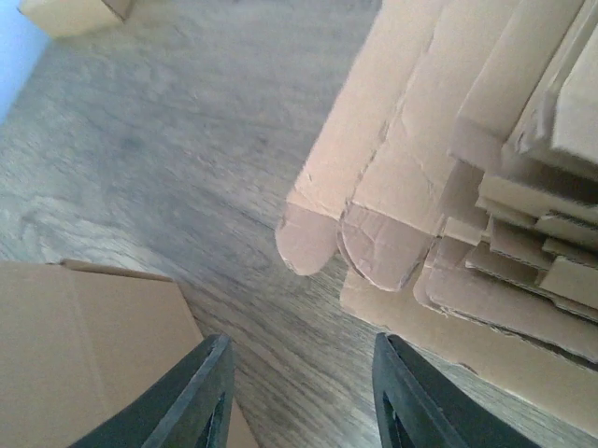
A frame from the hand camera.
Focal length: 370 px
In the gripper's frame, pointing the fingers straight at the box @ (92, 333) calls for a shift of 11.9 cm to the left and 7.2 cm down.
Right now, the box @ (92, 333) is 16.4 cm from the gripper tips.
